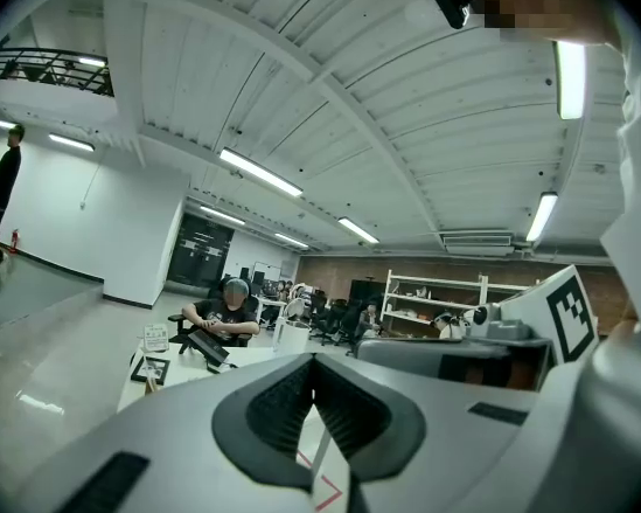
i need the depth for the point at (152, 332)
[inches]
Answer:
roughly 20.1in
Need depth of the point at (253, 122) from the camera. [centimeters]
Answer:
roughly 175.0cm
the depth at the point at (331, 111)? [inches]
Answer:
roughly 60.1in
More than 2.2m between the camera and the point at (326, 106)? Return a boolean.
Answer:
false
